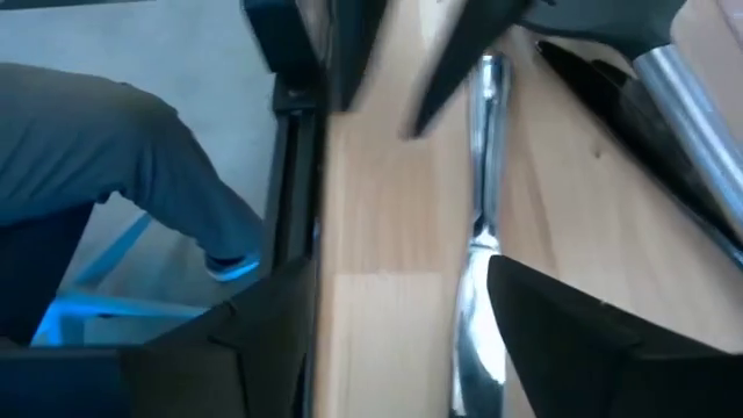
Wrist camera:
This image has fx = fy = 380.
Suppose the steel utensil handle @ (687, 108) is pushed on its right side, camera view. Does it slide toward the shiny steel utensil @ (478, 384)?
yes
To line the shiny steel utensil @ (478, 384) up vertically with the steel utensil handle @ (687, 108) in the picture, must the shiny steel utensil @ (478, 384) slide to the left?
no
